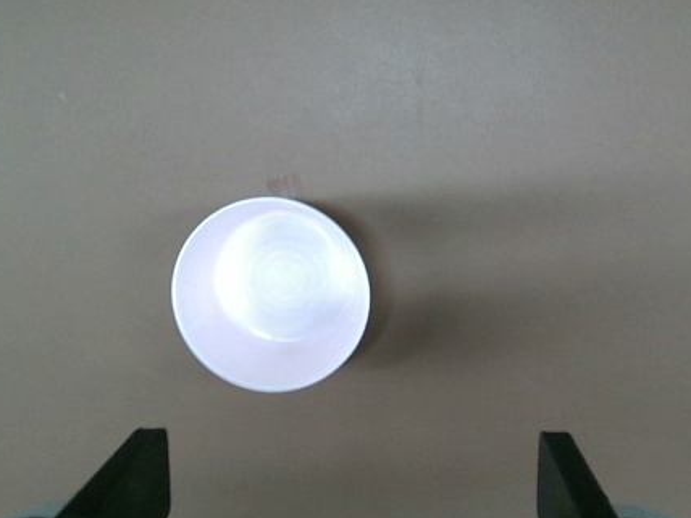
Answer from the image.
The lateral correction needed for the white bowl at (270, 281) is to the left.
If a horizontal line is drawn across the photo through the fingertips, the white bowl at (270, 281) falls above it.
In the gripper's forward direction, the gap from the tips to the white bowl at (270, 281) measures 251 mm.
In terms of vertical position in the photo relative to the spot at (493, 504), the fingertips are further up.
